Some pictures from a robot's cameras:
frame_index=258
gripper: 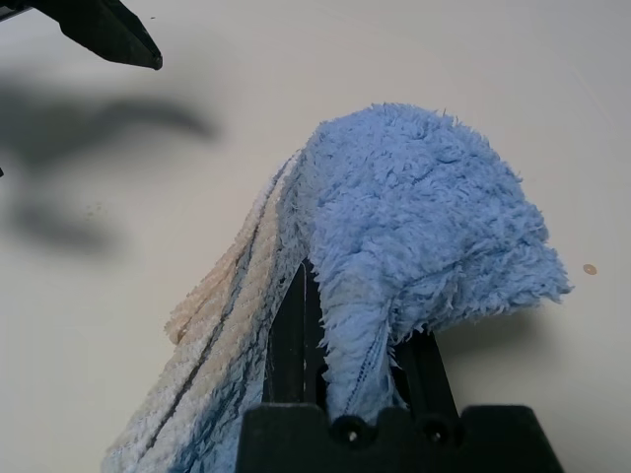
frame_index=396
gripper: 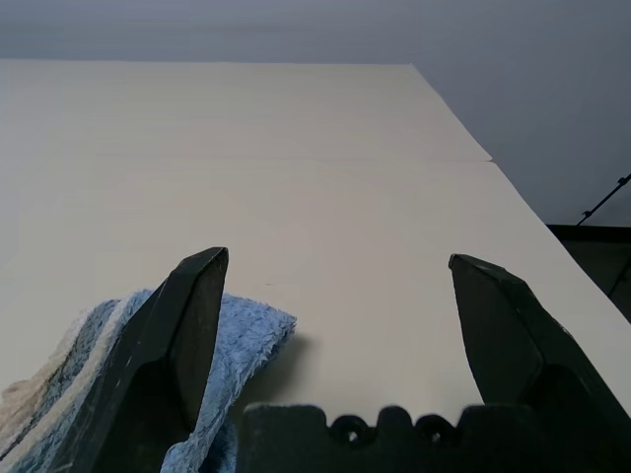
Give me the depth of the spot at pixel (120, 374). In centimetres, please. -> 6.8 cm
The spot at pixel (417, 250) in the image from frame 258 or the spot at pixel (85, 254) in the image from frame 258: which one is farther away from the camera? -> the spot at pixel (85, 254) in the image from frame 258
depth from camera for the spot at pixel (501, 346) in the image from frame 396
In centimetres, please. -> 9.1 cm
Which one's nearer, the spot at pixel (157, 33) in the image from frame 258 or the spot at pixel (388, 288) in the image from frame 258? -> the spot at pixel (388, 288) in the image from frame 258
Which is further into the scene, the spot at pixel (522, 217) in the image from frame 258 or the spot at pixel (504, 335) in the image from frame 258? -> the spot at pixel (504, 335) in the image from frame 258
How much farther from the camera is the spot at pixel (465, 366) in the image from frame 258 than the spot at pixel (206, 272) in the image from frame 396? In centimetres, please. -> 2.5 cm
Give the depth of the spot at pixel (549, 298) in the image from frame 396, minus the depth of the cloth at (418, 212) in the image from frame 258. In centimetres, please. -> 16.5 cm
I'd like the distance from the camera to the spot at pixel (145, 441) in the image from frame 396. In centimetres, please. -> 7.1 cm
